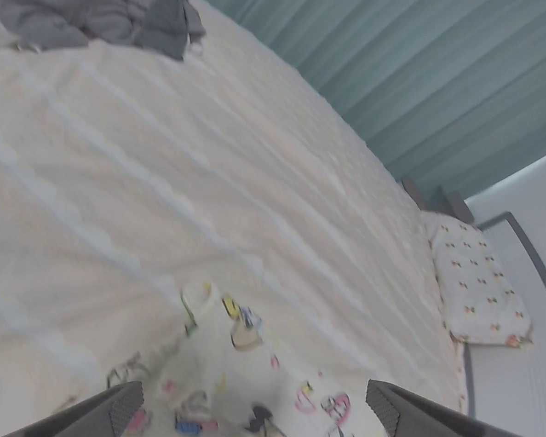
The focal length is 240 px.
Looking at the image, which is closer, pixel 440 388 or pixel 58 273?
pixel 58 273

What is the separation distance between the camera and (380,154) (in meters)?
1.393

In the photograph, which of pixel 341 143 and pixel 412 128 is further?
pixel 412 128

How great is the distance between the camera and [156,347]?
130 mm

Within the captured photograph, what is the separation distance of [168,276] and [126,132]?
16.1 cm

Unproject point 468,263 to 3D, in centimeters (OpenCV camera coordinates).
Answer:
(78.9, 14.3, 79.7)

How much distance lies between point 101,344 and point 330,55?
1461mm

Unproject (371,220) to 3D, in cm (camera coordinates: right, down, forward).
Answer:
(22.4, -0.1, 53.0)

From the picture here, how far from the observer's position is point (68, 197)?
14.6cm

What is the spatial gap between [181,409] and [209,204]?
0.182 m

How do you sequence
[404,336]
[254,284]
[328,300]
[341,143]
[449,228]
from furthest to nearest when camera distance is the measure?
1. [449,228]
2. [341,143]
3. [404,336]
4. [328,300]
5. [254,284]

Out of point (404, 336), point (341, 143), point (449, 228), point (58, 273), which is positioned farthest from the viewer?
point (449, 228)

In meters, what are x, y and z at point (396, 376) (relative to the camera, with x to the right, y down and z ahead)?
(0.204, 0.238, 0.300)

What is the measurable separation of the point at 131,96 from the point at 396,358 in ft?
1.766

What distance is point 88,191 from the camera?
15.9cm

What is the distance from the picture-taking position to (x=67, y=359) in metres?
0.093

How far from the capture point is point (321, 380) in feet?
0.629

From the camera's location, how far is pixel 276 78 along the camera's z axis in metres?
0.694

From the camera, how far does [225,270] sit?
204 mm

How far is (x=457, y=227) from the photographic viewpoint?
0.956 m

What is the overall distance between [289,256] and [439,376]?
551 millimetres

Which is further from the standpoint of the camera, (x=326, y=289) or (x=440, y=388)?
(x=440, y=388)

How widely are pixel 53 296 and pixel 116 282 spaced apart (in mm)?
44
